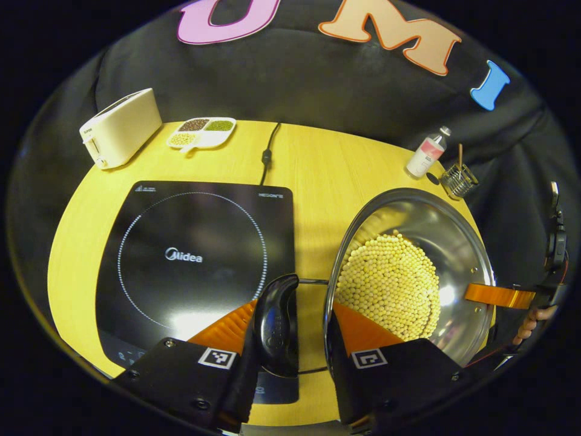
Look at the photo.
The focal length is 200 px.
Comparing the table at (x=319, y=163) and the pot at (x=452, y=242), the smaller distance from the camera belongs to the pot.
The cooktop at (x=192, y=254) is at a depth of 20 cm.
The camera sees the point at (x=376, y=120) at a depth of 44 cm.
From the viewpoint of this photo, the point at (x=193, y=343) is 7 cm away.
Looking through the camera, the point at (x=169, y=264) is about 19 cm away.
Between the point at (x=248, y=169) and the point at (x=272, y=367), the object deeper in the scene is the point at (x=248, y=169).
